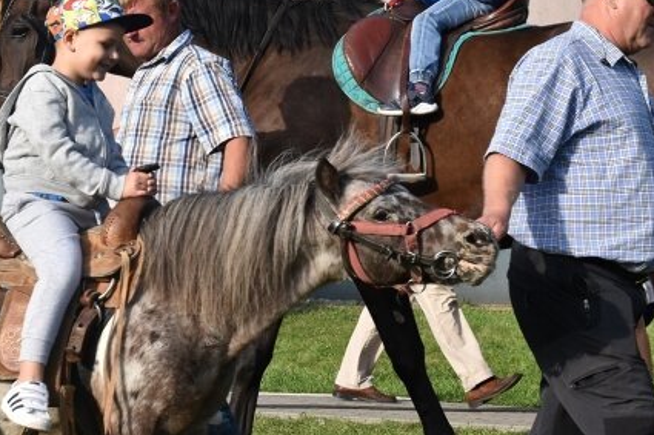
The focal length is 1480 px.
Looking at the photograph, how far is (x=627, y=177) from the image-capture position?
446 centimetres

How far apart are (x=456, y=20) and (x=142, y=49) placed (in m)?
1.93

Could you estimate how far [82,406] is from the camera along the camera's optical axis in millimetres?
4647

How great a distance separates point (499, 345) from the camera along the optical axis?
42.2 feet

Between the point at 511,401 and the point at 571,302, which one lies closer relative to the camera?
the point at 571,302

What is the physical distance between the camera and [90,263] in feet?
15.4

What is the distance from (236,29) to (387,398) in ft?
12.1

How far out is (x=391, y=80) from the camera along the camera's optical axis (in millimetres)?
7062

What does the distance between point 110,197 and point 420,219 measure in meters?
1.15

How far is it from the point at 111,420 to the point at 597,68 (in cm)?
183

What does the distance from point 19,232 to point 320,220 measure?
1076 mm

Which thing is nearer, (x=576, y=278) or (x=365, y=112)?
(x=576, y=278)

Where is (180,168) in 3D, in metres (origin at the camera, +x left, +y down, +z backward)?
(0.56, -0.19, -5.71)

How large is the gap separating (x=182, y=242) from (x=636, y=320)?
1.41 meters

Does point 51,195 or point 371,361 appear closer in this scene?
point 51,195

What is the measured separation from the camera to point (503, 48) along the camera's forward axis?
709cm

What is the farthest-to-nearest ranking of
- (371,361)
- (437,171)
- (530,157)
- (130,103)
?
1. (371,361)
2. (437,171)
3. (130,103)
4. (530,157)

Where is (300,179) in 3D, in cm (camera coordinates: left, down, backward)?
(8, -12, -450)

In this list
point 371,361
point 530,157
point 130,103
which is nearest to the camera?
point 530,157

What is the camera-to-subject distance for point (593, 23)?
459 centimetres

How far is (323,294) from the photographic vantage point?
53.5ft

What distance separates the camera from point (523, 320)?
15.0 ft

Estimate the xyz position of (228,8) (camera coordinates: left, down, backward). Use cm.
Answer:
(49, -105, -736)
